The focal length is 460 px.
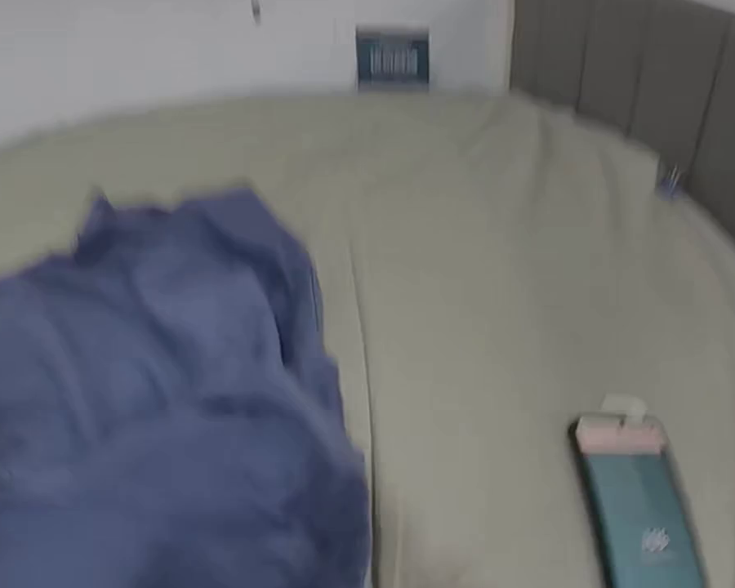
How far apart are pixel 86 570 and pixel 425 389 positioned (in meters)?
0.228

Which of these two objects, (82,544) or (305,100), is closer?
(82,544)

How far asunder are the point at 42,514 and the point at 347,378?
204 mm

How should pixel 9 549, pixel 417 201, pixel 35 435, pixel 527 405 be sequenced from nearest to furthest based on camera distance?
pixel 9 549
pixel 35 435
pixel 527 405
pixel 417 201

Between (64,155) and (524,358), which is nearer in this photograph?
(524,358)

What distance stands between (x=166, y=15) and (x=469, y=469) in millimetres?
1136

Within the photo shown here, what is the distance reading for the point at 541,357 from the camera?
0.331 meters

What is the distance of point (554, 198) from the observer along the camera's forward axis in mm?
527

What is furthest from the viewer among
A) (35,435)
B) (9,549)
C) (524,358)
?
(524,358)

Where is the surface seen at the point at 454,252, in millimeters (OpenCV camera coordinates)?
(78, -38, 421)

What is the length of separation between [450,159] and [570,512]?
45.9 cm

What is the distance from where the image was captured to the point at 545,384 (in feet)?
1.021

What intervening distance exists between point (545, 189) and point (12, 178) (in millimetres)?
818

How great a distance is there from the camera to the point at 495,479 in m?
0.248

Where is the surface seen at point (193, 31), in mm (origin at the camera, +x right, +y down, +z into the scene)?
(-354, -651, 969)

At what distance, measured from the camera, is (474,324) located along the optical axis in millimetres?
349

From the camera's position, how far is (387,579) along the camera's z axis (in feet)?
0.637

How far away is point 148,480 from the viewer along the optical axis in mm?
211

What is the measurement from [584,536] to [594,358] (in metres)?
0.147

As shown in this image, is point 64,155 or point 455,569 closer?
point 455,569

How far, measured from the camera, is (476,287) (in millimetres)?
385

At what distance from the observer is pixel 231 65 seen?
1040 millimetres

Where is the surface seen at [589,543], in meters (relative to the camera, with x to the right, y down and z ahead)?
(0.133, 0.124, 0.220)
